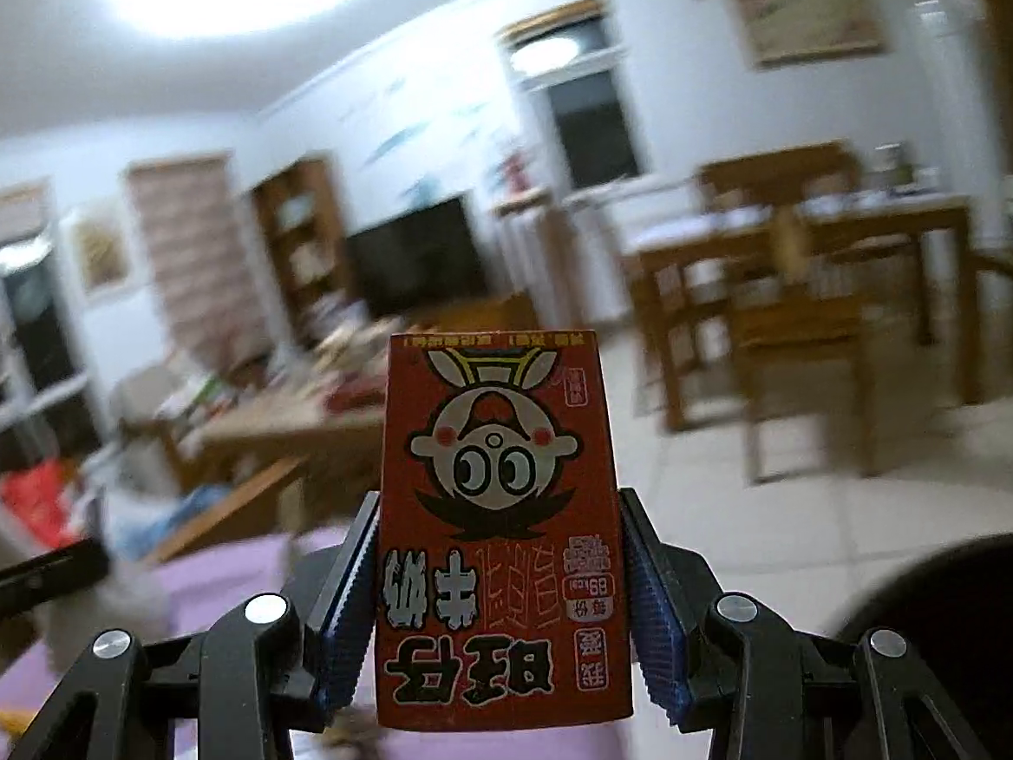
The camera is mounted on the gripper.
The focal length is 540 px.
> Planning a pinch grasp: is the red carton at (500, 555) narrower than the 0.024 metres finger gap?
no
